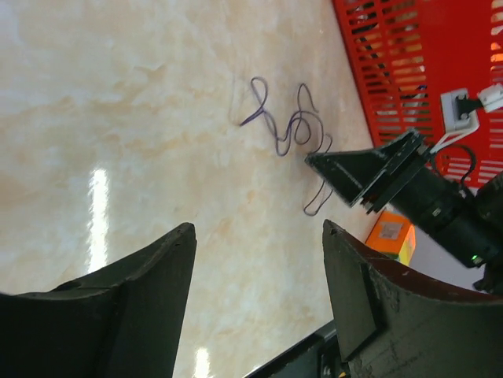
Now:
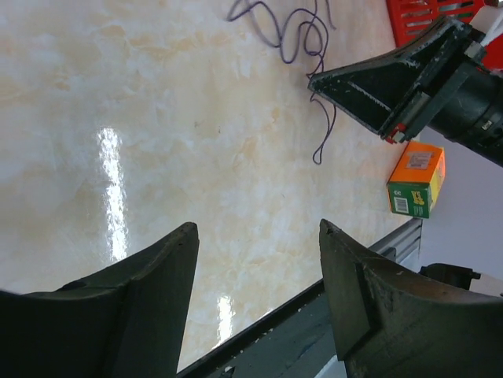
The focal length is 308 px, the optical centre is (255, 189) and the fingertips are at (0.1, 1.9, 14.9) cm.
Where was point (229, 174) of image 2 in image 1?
[202, 251]
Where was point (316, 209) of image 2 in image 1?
[286, 279]
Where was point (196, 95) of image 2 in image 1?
[178, 185]
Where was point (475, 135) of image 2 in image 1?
[428, 219]
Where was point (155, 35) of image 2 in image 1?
[146, 138]
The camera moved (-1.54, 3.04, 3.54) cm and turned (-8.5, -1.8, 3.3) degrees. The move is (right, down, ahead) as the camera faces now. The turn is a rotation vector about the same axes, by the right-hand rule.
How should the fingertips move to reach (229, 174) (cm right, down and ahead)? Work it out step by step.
In image 1: (202, 251)
Lens distortion: small
Corrected for the turn = (202, 251) rotated by (8.5, 1.8, -3.3) degrees = (215, 207)
Shift in y = 207 - 174 = 33 px
Pixels from centre = 207 - 189 = 18 px
Depth = (focal length · move down - pixels from centre · move ahead) / shift = (308 · 3.04 - 18 · 3.54) / 33 = (936.32 - 63.72) / 33 = 872.6 / 33 = 26.4 cm
Right of the camera = (x - centre x) · depth / focal length = (229 - 255) · 26.4 / 308 = -2.2 cm
Down from the camera = (y - centre y) · depth / focal length = (174 - 189) · 26.4 / 308 = -1.3 cm
From the fingertips = (right, down, depth) - fingertips = (-2.2, -1.3, 26.4) - (0.1, 1.9, 14.9) = (-2.3, -3.2, 11.5) cm
Between the fingers? no
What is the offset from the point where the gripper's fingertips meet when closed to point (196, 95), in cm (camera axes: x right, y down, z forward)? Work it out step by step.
In image 1: (178, 185)
Lens distortion: small
Corrected for the turn = (178, 185) rotated by (8.5, 1.8, -3.3) degrees = (186, 143)
Shift in y = 143 - 95 = 48 px
Pixels from centre = 143 - 189 = -46 px
Depth = (focal length · move down - pixels from centre · move ahead) / shift = (308 · 3.04 - (-46) · 3.54) / 48 = (936.32 - (-162.84)) / 48 = 1099.16 / 48 = 22.9 cm
Right of the camera = (x - centre x) · depth / focal length = (196 - 255) · 22.9 / 308 = -4.4 cm
Down from the camera = (y - centre y) · depth / focal length = (95 - 189) · 22.9 / 308 = -7.0 cm
From the fingertips = (right, down, depth) - fingertips = (-4.4, -7.0, 22.9) - (0.1, 1.9, 14.9) = (-4.5, -8.9, 8.0) cm
Between the fingers? no
